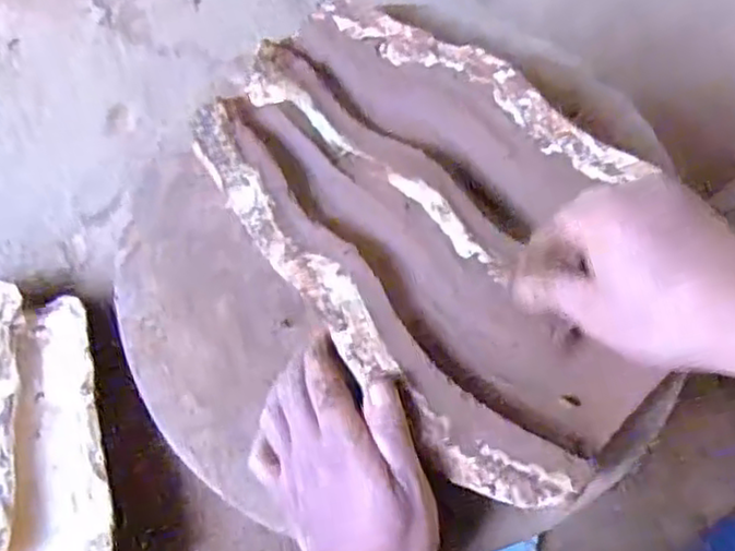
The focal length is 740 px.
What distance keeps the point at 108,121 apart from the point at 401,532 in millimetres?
636

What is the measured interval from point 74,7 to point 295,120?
54.3cm

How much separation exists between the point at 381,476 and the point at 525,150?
22.5 centimetres

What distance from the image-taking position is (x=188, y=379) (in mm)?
490

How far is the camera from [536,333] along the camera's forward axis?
1.486ft

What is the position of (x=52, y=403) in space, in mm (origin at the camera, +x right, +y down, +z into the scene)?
(-307, 125, 726)

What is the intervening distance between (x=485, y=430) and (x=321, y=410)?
3.79 inches

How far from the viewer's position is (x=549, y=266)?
418mm

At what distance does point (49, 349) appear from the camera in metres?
0.740

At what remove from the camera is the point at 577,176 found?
18.56 inches

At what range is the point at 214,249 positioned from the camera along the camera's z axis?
512 mm

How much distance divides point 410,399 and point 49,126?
0.619 metres

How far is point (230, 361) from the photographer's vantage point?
0.490m

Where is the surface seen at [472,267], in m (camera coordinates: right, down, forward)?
(0.065, -0.005, 0.454)

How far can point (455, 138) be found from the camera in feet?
1.648

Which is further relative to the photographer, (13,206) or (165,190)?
(13,206)

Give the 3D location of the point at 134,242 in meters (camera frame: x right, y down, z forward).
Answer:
(-0.160, -0.022, 0.517)

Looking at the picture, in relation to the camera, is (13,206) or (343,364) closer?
(343,364)

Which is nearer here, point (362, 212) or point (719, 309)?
point (719, 309)

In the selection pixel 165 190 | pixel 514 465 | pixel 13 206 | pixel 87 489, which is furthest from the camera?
pixel 13 206

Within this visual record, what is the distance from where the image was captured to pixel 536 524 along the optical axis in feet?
1.469

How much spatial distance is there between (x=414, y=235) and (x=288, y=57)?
16.2cm

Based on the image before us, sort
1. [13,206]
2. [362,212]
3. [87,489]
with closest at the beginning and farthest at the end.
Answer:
[362,212] < [87,489] < [13,206]
